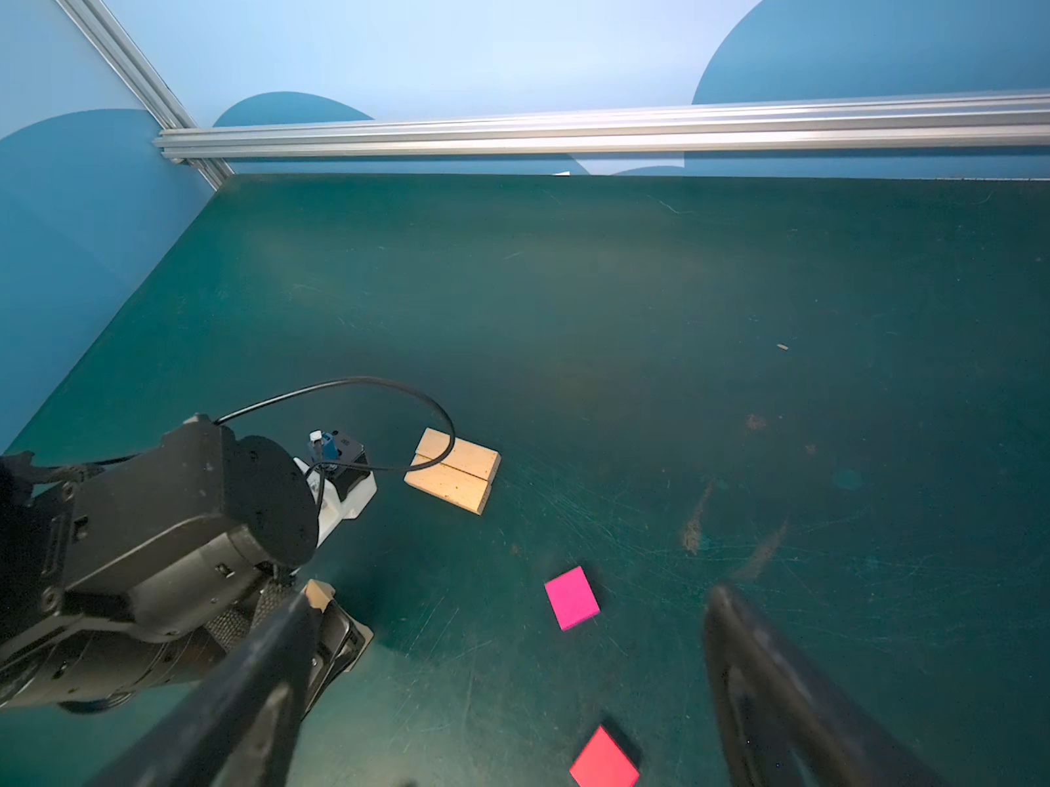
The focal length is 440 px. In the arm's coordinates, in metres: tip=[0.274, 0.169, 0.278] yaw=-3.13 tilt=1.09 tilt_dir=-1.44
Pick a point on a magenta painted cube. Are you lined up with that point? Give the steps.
Magenta painted cube: pixel (569, 591)
Where the gripper would land if it went straight down: (578, 668)
Error right in the image ~ -0.001 m
Error up in the image ~ 0.043 m
Image right, in the arm's axes = (cos(yaw), sin(yaw)) = (cos(-3.13), sin(-3.13)) = (-1.000, -0.012)
Image up, in the arm's axes = (-sin(yaw), cos(yaw)) = (0.012, -1.000)
Move = error right * image right + error up * image up = -0.001 * (-1.000, -0.012) + 0.043 * (0.012, -1.000) = (0.002, -0.043) m
Target = tip + move = (0.274, 0.169) + (0.002, -0.043) = (0.276, 0.126) m
Distance to move = sqrt(0.002**2 + (-0.043)**2) = 0.043 m
Lined up (within 0.02 m)? 0.043 >= 0.02, so no
